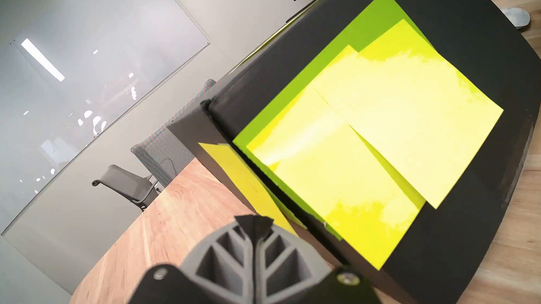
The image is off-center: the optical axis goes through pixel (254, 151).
Prompt: Give the yellow-green sticky note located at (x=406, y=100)'s coordinates in the camera frame, in m, with axes x forward, y right, z down.
Response: (0.121, 0.073, -0.025)

